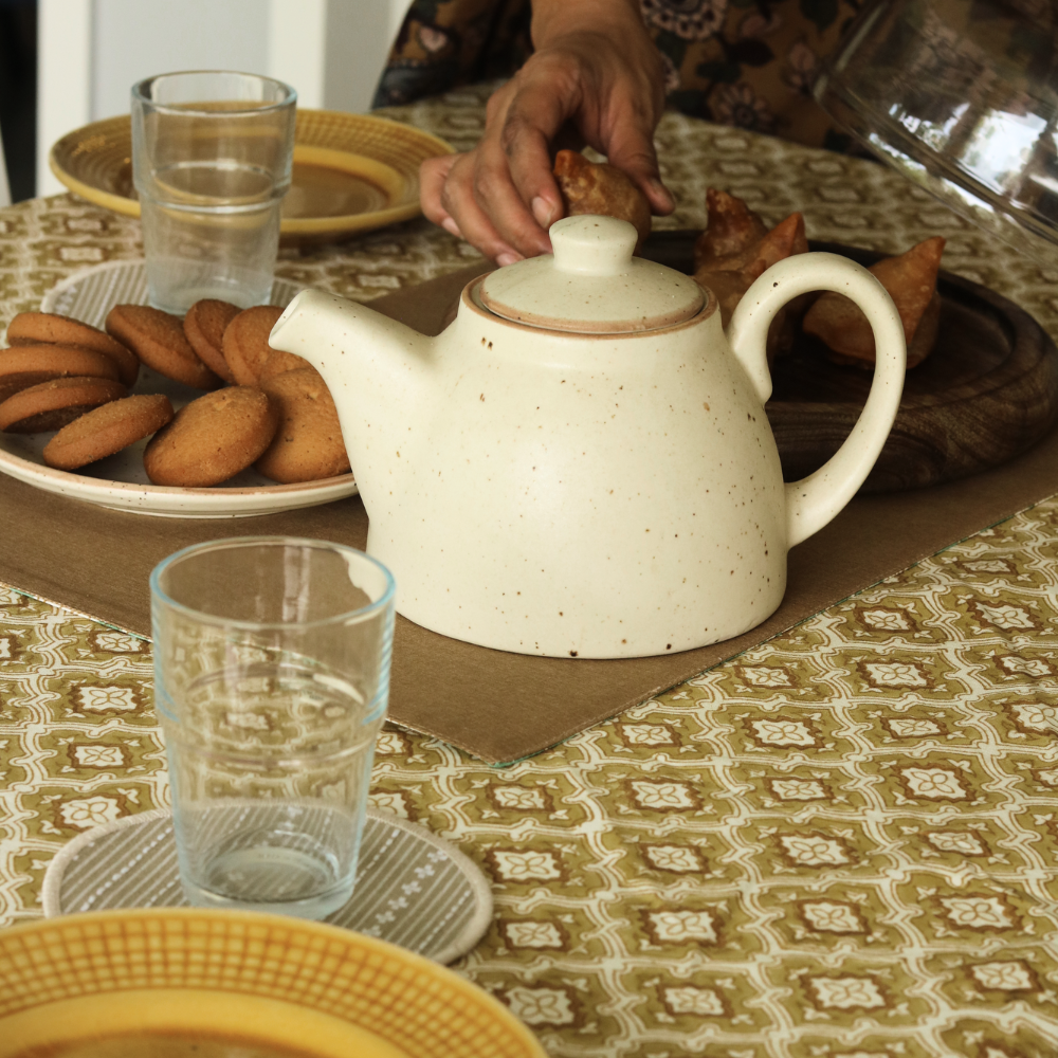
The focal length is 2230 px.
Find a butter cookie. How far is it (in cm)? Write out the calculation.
Location: (213, 438)
Opposite edges: (147, 475), (274, 403)
Span in pixels = √((274 − 147)² + (475 − 403)²) = 146 px
Physical span ≈ 5.3 cm
Depth = focal length × physical span ÷ span in pixels = 2230 × 5.3 ÷ 146 = 81.0 cm
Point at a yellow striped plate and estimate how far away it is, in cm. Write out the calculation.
Location: (318, 193)
Opposite edges: (49, 161), (449, 151)
Span in pixels = √((449 − 49)² + (161 − 151)²) = 400 px
Physical span ≈ 21.7 cm
Depth = focal length × physical span ÷ span in pixels = 2230 × 21.7 ÷ 400 = 121.0 cm
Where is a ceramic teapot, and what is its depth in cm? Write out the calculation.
Location: (586, 449)
Opposite edges: (348, 443), (882, 443)
Span in pixels = 882 − 348 = 534 px
Physical span ≈ 17.8 cm
Depth = focal length × physical span ÷ span in pixels = 2230 × 17.8 ÷ 534 = 74.3 cm
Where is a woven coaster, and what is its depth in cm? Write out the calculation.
Location: (381, 900)
Opposite edges: (51, 862), (489, 897)
Span in pixels = √((489 − 51)² + (897 − 862)²) = 439 px
Physical span ≈ 12.4 cm
Depth = focal length × physical span ÷ span in pixels = 2230 × 12.4 ÷ 439 = 63.0 cm
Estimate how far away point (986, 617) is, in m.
0.805
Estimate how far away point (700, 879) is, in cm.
64.9
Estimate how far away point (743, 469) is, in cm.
75.0
